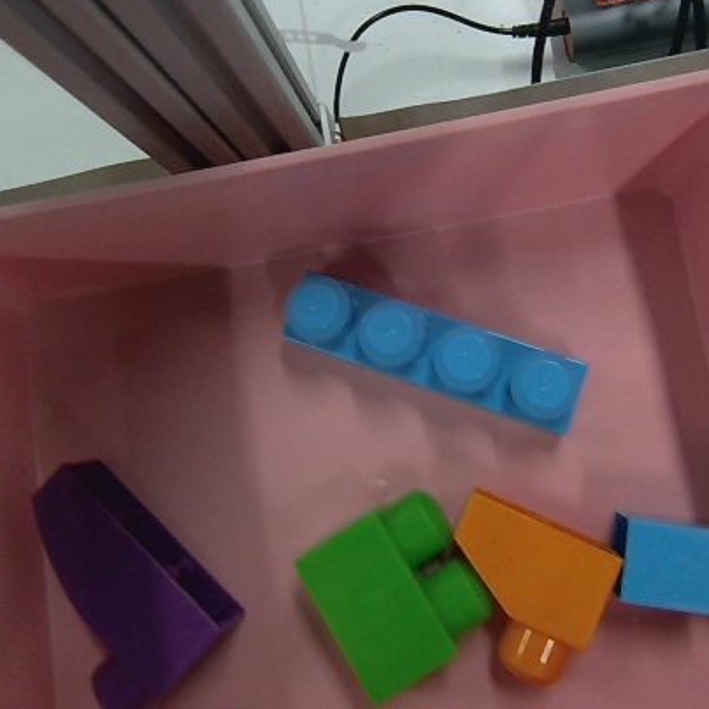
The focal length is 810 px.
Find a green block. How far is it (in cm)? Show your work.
Location: (393, 616)
Endpoints: (356, 522), (443, 666)
Span in the image = √((443 - 356)² + (666 - 522)²) = 168 px
True span ≈ 6.4 cm
Distance from the camera = focal length · true span / span in the image = 810 · 6.4 / 168 = 30.9 cm
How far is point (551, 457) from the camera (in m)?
0.35
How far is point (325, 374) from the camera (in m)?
0.36
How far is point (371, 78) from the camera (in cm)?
50.0
